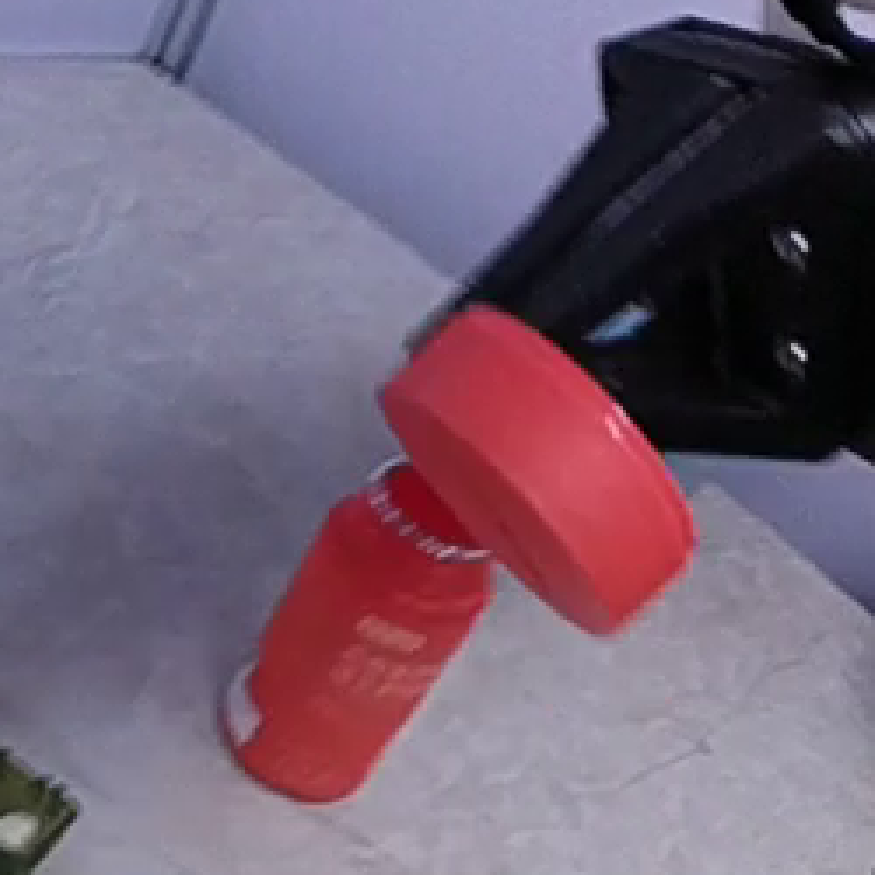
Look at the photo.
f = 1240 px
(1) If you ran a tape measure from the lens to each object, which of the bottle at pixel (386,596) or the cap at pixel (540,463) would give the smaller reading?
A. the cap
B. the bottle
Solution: A
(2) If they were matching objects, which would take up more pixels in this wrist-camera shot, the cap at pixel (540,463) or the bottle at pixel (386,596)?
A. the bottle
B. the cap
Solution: B
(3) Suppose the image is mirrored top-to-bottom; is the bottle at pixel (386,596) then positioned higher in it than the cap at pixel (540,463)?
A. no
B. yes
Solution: B
